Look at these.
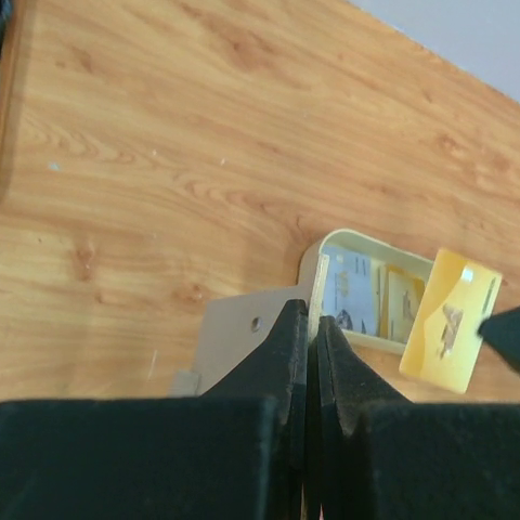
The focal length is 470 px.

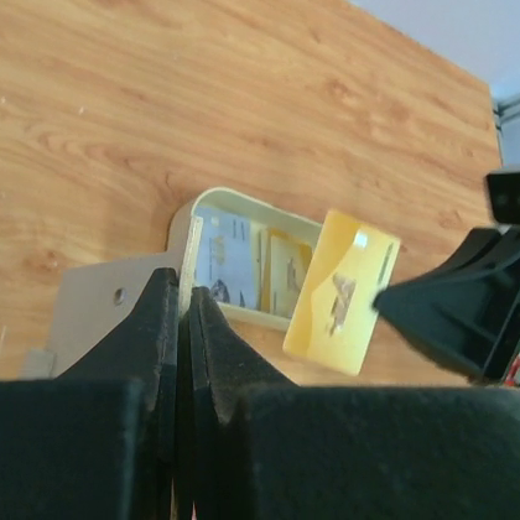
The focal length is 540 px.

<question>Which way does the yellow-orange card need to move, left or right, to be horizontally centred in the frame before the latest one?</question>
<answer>left</answer>
